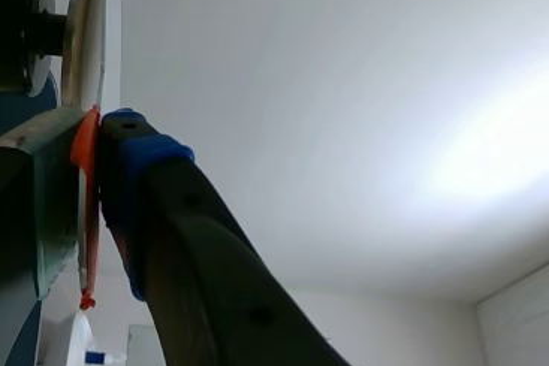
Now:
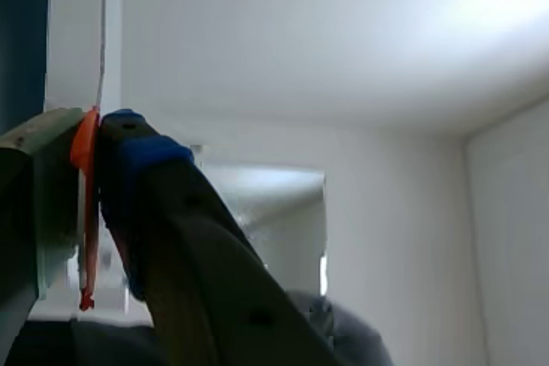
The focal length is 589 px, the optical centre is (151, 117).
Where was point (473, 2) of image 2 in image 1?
[461, 166]
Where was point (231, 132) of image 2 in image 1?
hidden
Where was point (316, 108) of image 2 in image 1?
[318, 274]
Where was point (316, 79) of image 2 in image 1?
[315, 244]
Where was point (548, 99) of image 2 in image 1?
out of view
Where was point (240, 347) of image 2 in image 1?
on the gripper
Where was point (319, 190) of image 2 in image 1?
hidden
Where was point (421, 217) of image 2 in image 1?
out of view
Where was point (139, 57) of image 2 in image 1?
hidden
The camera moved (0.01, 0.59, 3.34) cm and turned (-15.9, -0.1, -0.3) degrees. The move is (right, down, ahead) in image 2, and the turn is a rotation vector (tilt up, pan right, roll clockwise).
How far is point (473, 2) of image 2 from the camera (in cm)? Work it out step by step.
In image 1: (461, 166)
Lens distortion: small
Without the rotation = (461, 166) rotated by (15.9, 0.1, 0.3) degrees = (467, 3)
Parallax in x = 467 - 473 = -6 px, too small to triangulate
Depth ≈ 168.7 cm
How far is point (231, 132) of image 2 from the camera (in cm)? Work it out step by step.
In image 1: hidden, so can't triangulate
Depth ≈ 279.1 cm
